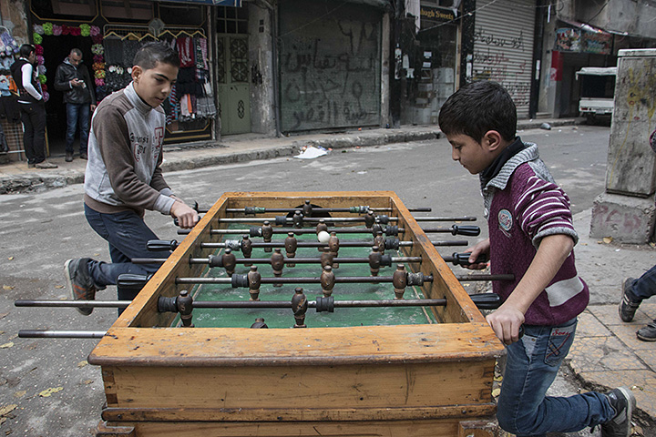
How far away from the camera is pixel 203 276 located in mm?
2645

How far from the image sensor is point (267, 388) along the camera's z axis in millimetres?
1411

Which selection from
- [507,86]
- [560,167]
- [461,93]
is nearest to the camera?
[461,93]

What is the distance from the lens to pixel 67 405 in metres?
2.87

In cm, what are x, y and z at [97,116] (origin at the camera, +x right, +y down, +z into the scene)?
(-138, -61, 295)

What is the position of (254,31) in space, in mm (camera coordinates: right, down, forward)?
(-1906, -4866, 12773)

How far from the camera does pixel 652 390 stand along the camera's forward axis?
8.95ft

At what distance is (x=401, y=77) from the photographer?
1591 centimetres

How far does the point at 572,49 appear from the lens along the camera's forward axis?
64.7 ft

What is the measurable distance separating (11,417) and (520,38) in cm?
2047

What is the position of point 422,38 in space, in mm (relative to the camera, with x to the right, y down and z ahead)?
(3136, -5983, 16344)

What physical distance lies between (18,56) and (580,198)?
31.6 ft

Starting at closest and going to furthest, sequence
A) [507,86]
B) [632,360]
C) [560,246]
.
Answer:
[560,246], [632,360], [507,86]

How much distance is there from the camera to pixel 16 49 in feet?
28.3

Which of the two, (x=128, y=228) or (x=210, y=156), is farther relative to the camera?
(x=210, y=156)

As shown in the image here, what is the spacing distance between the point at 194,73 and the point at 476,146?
10631 millimetres

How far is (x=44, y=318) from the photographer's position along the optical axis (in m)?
3.90

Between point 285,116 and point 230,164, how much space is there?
3.55 meters

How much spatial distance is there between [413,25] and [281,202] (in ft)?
45.6

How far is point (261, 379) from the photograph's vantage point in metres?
1.40

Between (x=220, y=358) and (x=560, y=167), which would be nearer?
(x=220, y=358)

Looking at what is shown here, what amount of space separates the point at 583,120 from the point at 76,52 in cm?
1791

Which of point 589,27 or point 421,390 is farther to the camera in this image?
point 589,27
